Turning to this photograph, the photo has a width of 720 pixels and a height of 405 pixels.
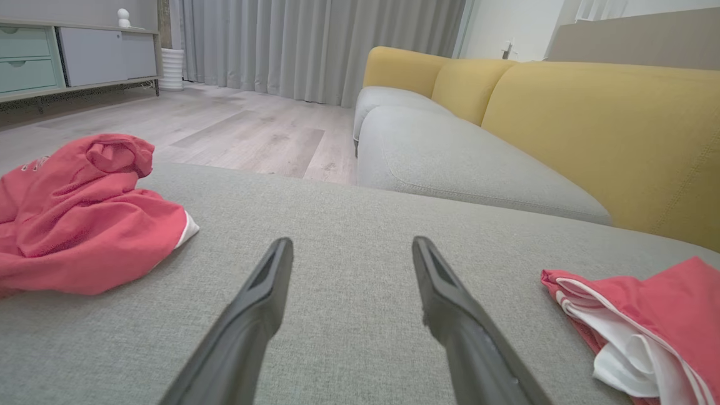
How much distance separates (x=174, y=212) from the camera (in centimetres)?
27.4

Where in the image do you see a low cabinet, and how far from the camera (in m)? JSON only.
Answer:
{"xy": [45, 53], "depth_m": 1.504}

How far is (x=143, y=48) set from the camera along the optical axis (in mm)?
2252

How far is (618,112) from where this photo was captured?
81.6cm

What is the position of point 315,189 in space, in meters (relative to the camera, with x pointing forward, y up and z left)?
(0.435, 0.018, 0.064)

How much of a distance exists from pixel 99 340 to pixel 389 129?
984mm

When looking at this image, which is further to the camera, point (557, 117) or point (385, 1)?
point (385, 1)

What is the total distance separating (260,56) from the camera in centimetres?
342.0

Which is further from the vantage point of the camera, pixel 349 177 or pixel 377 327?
pixel 349 177

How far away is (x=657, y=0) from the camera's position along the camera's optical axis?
4.494ft

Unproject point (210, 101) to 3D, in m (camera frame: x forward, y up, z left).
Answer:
(2.705, 0.894, 1.326)

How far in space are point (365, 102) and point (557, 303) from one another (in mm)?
1752

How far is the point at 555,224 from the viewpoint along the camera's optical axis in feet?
1.487

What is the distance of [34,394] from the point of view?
0.143 m

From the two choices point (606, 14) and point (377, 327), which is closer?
point (377, 327)

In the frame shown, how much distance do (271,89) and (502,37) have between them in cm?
241.2

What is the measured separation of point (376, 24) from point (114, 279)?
369.2 cm

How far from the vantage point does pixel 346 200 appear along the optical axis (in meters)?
0.410
